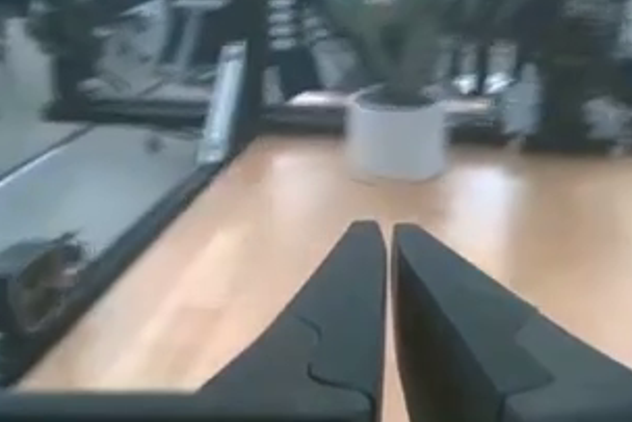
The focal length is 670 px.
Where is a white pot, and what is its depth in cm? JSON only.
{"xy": [396, 134], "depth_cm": 67.0}
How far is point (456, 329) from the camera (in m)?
0.070
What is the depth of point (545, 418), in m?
0.054
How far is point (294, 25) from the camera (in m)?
0.787
